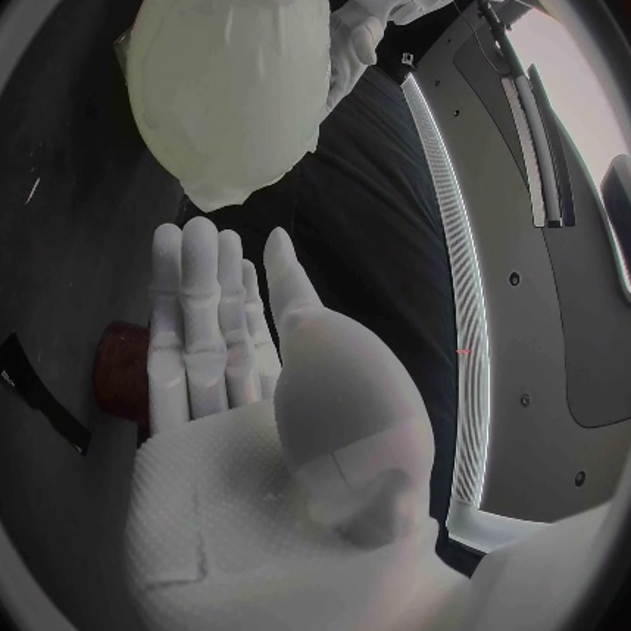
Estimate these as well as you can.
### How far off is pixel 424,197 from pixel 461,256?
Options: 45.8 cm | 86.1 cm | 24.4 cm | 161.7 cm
45.8 cm

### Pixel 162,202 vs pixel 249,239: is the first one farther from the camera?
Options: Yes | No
No

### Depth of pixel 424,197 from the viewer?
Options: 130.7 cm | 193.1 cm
130.7 cm

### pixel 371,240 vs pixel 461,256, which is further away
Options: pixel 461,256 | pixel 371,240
pixel 461,256

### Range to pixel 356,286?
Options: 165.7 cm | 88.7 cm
88.7 cm

